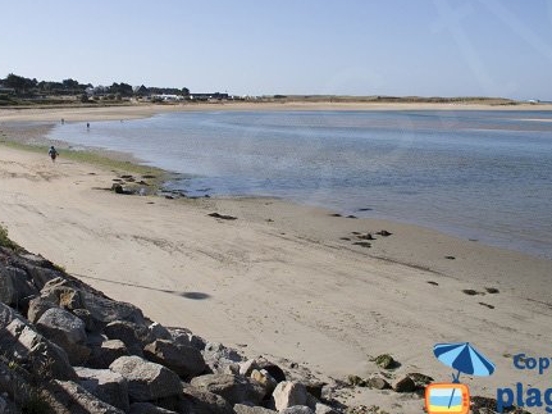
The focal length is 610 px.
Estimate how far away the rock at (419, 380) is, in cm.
682.8
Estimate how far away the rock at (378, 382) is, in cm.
662.1
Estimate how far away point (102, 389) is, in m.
3.873
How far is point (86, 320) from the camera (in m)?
5.352
